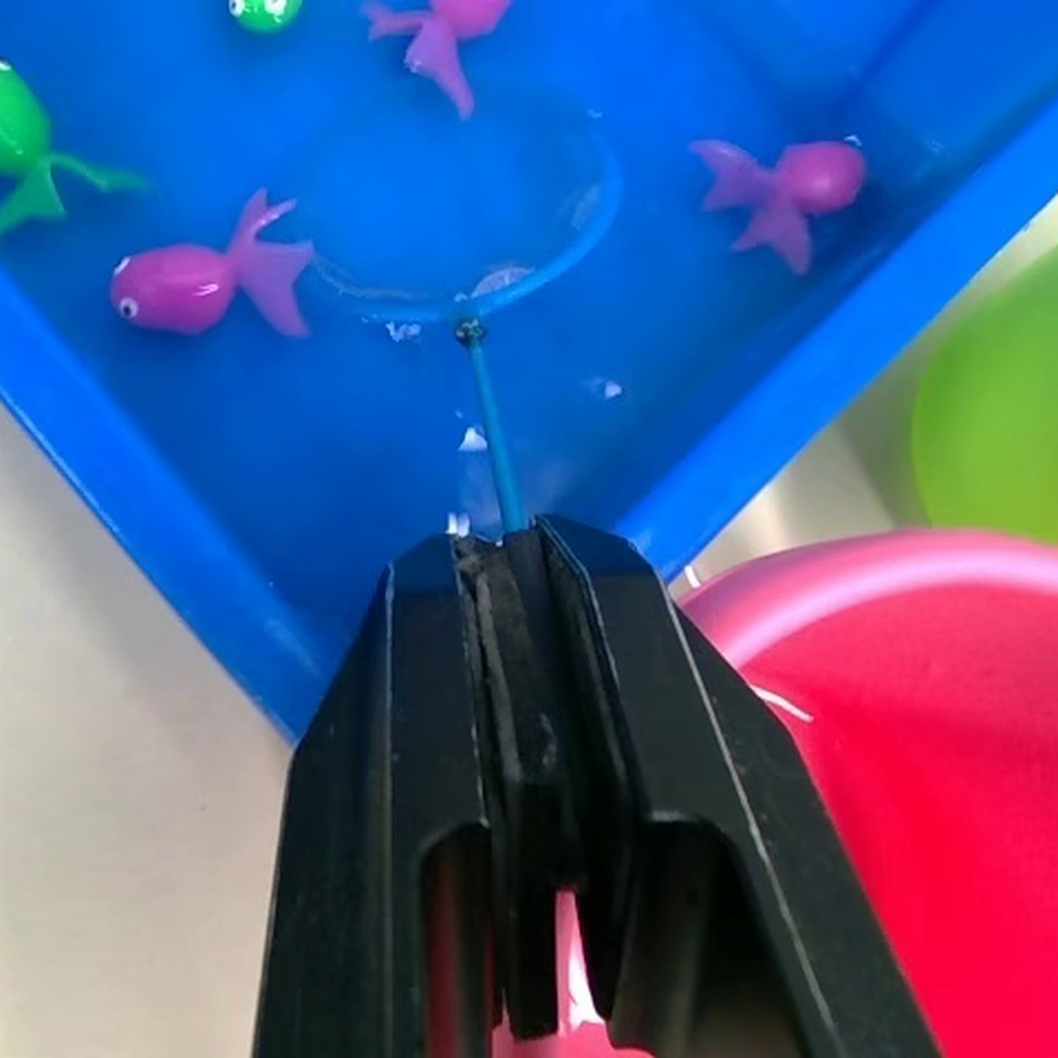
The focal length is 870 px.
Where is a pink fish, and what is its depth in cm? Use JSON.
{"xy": [170, 287], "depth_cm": 17.0}
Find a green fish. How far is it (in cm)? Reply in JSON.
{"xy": [1, 120], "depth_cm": 17.2}
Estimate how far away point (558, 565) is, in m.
0.081
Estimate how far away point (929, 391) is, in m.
0.187
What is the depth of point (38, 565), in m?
0.181
